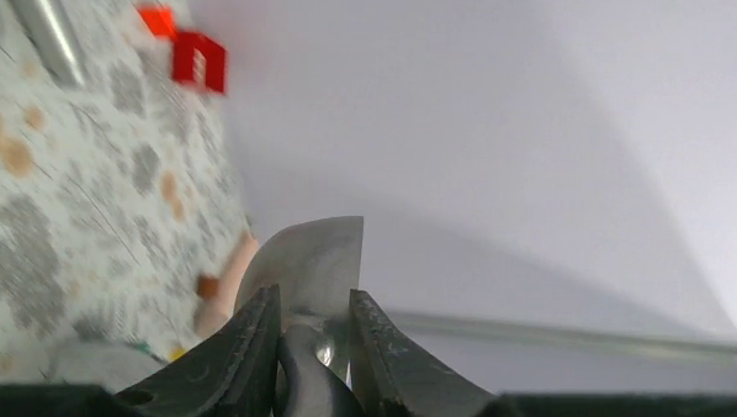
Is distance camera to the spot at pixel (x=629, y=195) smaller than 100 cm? Yep.
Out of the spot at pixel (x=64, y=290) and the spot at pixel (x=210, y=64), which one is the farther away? The spot at pixel (x=210, y=64).
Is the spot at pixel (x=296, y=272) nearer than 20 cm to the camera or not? Yep.
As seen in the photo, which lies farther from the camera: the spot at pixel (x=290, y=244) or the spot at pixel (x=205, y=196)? The spot at pixel (x=205, y=196).
